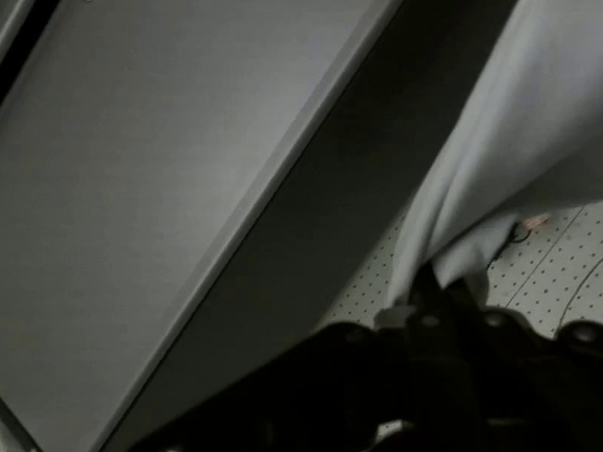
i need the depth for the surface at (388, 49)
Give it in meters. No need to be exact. I'd say 0.67 m.
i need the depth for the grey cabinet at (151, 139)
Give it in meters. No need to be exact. I'd say 0.73 m.
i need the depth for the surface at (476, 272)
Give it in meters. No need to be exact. I'd say 0.16 m.
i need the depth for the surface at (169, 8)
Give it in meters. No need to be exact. I'd say 0.73 m.
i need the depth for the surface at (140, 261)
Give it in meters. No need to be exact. I'd say 0.72 m.
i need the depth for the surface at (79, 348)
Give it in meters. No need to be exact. I'd say 0.75 m.
